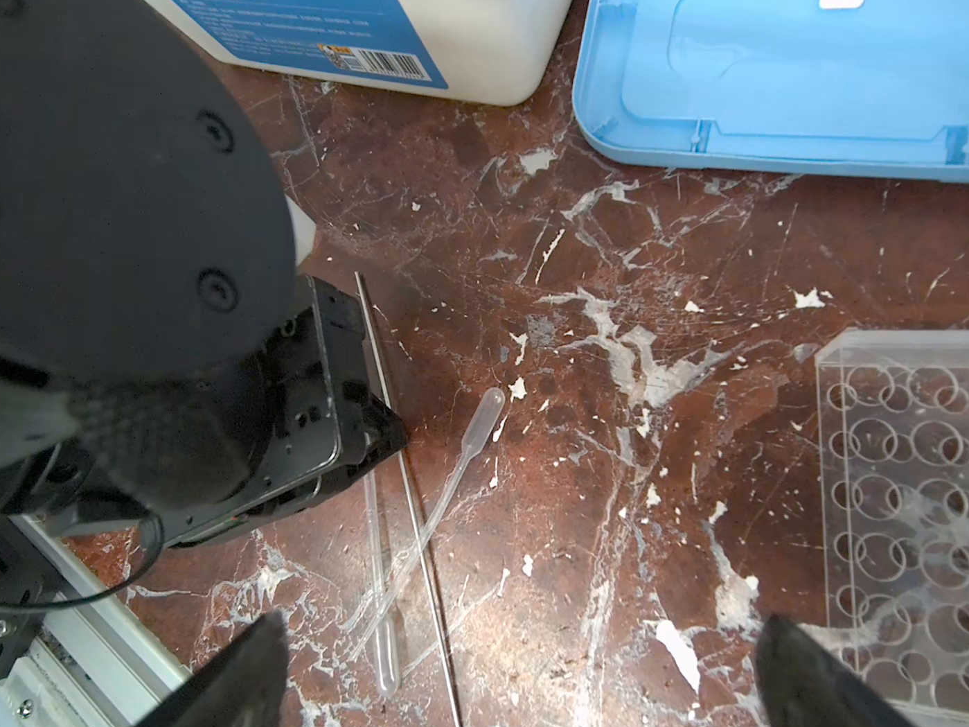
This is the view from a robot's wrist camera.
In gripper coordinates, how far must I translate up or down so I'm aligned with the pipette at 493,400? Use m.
down by 0.040 m
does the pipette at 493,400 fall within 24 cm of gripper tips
yes
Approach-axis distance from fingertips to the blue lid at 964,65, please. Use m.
about 0.180 m
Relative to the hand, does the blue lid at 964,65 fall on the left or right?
right
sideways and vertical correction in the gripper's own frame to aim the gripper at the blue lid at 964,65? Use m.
right by 0.204 m, then up by 0.106 m
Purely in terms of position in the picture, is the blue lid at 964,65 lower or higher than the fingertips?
higher
